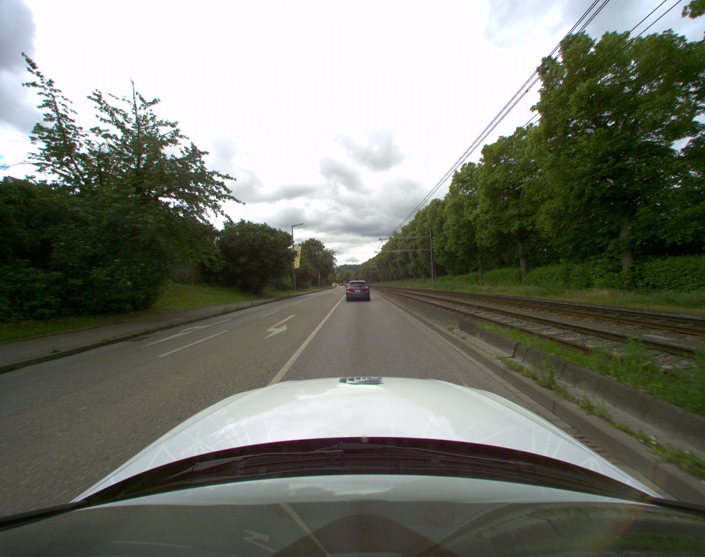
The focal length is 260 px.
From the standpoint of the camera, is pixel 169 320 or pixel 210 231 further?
pixel 210 231

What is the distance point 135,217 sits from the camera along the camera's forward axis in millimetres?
10059

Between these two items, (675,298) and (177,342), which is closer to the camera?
(177,342)

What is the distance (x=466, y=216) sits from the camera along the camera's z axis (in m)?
27.2

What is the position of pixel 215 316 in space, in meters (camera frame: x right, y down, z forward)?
(-7.30, 2.02, 13.60)

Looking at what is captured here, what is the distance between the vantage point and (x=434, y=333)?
7270 millimetres

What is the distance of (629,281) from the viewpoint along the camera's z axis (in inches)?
503

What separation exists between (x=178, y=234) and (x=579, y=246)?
23015 mm

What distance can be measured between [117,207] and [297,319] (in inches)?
336

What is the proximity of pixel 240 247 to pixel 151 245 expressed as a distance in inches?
518

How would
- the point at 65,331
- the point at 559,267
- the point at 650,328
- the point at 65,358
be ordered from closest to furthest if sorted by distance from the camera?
the point at 65,358 → the point at 650,328 → the point at 65,331 → the point at 559,267

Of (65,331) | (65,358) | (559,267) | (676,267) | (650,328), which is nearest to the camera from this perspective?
(65,358)

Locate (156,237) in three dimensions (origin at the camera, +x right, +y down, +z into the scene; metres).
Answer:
(-10.30, -2.01, 13.50)

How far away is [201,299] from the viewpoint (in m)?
18.5

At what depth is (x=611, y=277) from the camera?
44.3 feet

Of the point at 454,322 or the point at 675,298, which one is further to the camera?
the point at 675,298

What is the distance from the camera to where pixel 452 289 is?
28.0m

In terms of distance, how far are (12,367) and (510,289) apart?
2387 cm

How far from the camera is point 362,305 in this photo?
51.1 feet

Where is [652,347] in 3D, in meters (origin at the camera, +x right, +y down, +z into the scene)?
(5.71, 1.34, 5.11)

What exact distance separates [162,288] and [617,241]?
23.7 meters

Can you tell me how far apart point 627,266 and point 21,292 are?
25.6m

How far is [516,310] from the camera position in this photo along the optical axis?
1097 centimetres
